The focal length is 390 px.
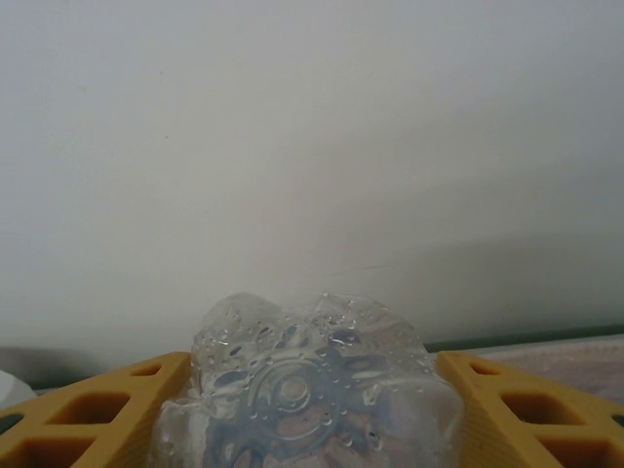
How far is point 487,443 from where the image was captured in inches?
2.61

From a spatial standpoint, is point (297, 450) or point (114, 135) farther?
point (114, 135)

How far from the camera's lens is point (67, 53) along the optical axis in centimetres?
28.8

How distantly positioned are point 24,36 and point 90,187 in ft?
0.442

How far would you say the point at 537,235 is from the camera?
0.382m

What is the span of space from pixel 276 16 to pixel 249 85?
5.4cm

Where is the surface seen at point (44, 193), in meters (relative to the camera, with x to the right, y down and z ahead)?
(-0.269, -0.040, 0.381)

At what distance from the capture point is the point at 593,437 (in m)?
0.058

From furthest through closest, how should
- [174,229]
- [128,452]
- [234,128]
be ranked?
[174,229], [234,128], [128,452]

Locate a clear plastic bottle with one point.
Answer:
(302, 379)

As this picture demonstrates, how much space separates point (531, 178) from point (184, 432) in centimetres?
35.6

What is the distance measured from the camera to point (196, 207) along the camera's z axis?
1.243 ft

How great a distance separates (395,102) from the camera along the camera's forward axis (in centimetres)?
29.7

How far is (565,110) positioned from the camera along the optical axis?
294mm

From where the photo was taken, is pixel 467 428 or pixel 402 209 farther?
pixel 402 209

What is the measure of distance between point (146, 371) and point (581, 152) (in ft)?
1.199

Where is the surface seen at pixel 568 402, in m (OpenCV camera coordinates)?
(0.046, 0.030, 0.068)

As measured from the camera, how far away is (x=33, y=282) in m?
0.480
